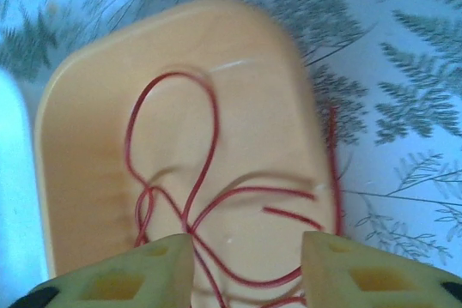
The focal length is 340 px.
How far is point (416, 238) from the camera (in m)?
0.170
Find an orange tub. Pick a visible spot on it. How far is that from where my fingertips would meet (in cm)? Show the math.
Where the fingertips would meet: pixel (248, 249), depth ≈ 9.3 cm
Orange tub: pixel (87, 113), depth ≈ 20.7 cm
Ahead = object depth − fingertip depth = 20.7 − 9.3 = 11.4 cm
Right of the fingertips ≈ -9.8 cm
Down from the fingertips ≈ -4.0 cm
Total distance = √(ahead² + right² + down²) = √(11.4² + (-9.8)² + (-4.0)²) = 15.6 cm
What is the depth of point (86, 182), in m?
0.206
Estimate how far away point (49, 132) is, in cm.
19.2
